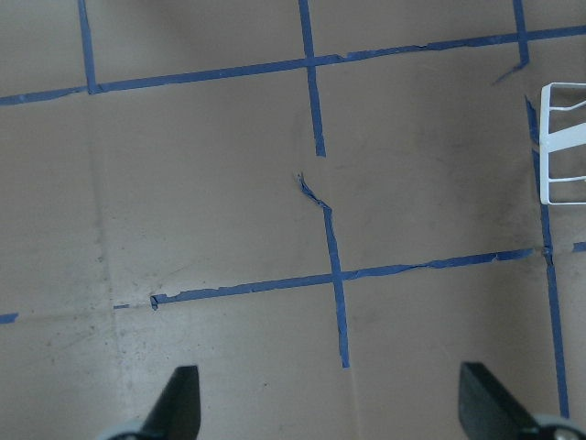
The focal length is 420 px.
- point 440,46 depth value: 46.7 cm
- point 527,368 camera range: 47.2 cm
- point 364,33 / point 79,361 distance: 48.1 cm
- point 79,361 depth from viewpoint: 46.8 cm
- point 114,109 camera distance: 46.6 cm
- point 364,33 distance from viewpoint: 46.6 cm
